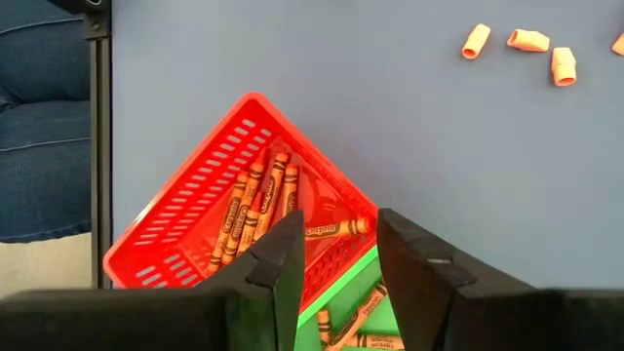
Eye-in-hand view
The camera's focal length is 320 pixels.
(1) If you swept your eyes up from the bottom edge of the picture, which of the orange paper-wrapped crayon at (356, 322) or the orange crayon stub at (241, 179) would you come to first?
Solution: the orange paper-wrapped crayon
(2) Looking from the camera, on which side of the orange paper-wrapped crayon at (356, 322) would you find the orange crayon stub at (241, 179), right or left?
Solution: left
